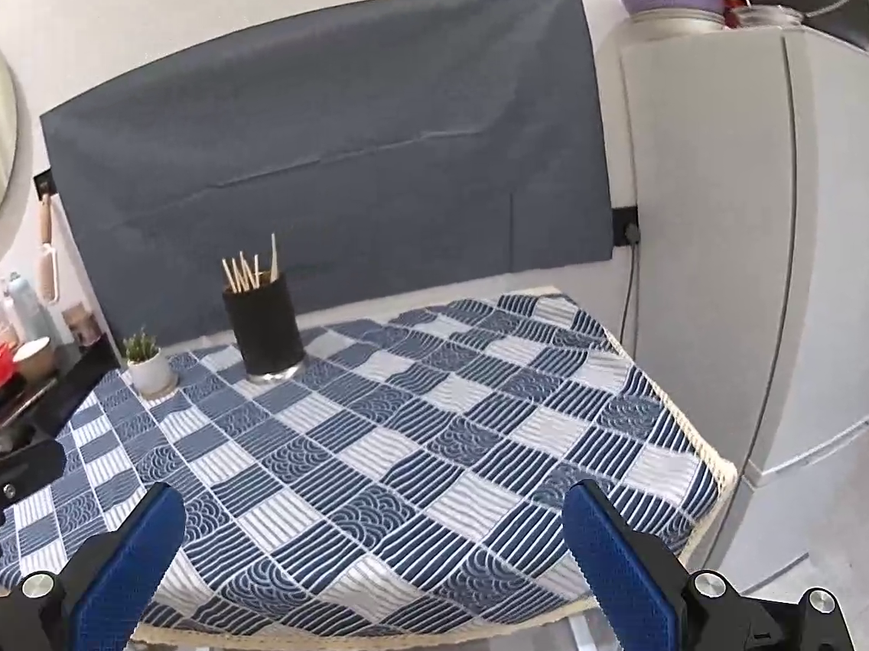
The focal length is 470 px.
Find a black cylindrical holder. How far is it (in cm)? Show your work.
Location: (264, 330)
Edges: (235, 336), (295, 321)
Span in pixels = √((295 - 235)² + (336 - 321)²) = 62 px
Real span ≈ 10.2 cm
Distance from the camera = focal length × real span / span in pixels = 470 × 10.2 / 62 = 77.3 cm
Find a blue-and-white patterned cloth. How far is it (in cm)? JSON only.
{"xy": [408, 451], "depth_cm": 55.6}
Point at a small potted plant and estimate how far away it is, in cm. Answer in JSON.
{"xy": [149, 361], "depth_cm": 78.0}
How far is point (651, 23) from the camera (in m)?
0.578
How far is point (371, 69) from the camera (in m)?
0.768
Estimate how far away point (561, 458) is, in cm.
48.7
